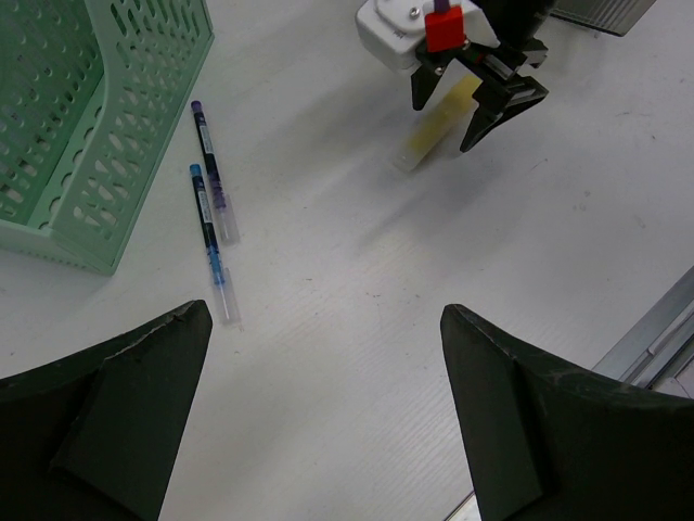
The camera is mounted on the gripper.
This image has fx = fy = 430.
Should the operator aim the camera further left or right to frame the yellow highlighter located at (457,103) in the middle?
right
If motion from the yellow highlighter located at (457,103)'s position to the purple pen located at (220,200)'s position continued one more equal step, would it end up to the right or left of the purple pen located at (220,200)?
left
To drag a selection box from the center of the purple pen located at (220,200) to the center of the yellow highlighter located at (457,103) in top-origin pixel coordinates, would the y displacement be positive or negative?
negative
